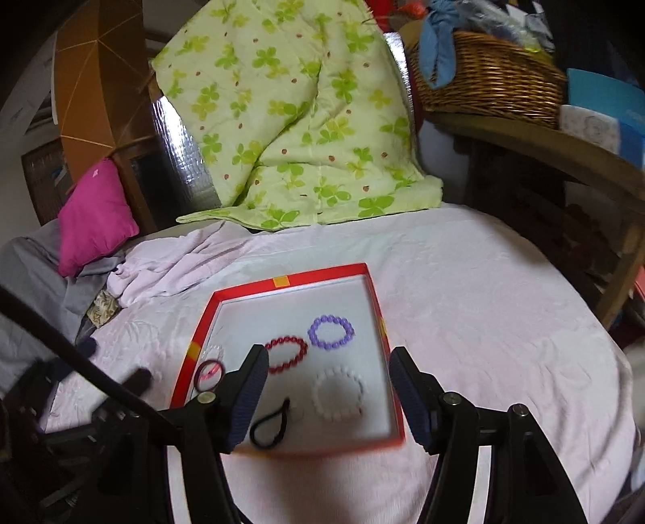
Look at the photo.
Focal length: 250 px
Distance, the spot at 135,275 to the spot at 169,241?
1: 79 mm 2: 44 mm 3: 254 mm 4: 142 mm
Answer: 4
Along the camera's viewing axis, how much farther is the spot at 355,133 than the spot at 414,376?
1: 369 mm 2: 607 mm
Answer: 2
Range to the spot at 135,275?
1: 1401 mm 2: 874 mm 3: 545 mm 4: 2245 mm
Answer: 3
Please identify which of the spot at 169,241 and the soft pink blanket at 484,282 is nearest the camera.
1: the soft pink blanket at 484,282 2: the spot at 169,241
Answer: 1
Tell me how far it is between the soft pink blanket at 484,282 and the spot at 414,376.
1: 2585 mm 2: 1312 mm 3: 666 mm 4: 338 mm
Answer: 4
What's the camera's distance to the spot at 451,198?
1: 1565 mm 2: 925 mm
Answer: 2
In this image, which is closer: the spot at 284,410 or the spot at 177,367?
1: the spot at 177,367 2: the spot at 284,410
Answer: 2
